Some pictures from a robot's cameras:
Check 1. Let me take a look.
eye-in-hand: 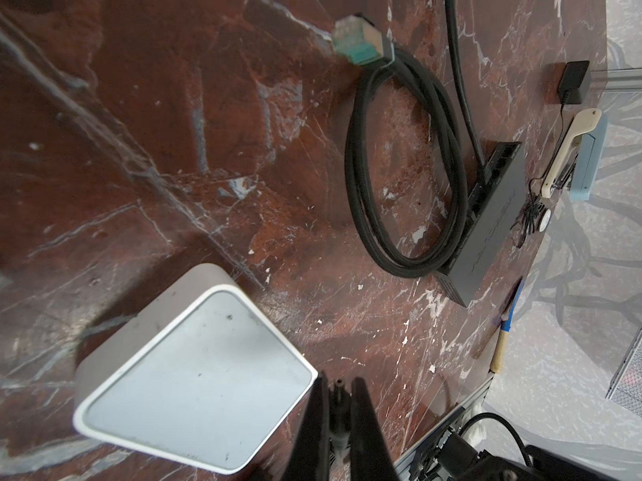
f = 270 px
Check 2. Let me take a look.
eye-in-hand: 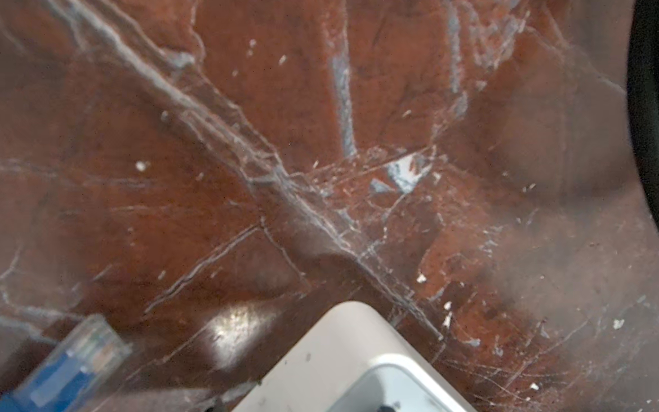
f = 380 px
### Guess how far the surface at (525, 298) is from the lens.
13.7 cm

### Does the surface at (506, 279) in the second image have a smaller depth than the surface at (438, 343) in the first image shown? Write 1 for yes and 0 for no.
1

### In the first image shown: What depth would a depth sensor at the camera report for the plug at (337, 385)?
9.4 cm

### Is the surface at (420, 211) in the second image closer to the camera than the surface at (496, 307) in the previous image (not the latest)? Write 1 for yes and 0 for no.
1

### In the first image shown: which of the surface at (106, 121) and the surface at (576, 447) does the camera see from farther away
The surface at (576, 447)

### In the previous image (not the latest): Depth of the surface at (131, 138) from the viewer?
10.3 cm

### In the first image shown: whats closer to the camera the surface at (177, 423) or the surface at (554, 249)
The surface at (177, 423)

